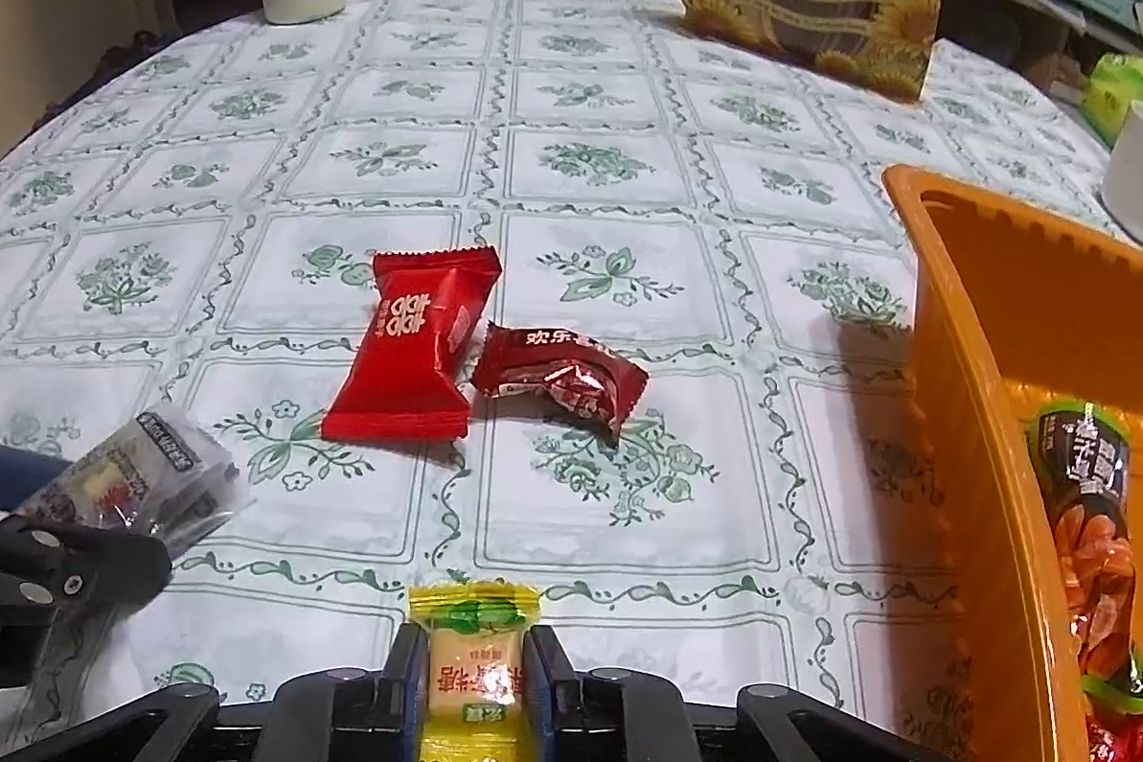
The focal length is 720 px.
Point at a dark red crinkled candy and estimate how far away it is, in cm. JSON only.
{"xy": [563, 378], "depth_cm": 20.8}
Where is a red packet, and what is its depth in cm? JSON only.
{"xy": [415, 354], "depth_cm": 20.3}
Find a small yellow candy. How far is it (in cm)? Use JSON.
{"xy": [474, 672], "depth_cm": 13.8}
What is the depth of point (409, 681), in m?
0.103
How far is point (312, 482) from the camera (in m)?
0.205
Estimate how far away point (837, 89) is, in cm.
38.7
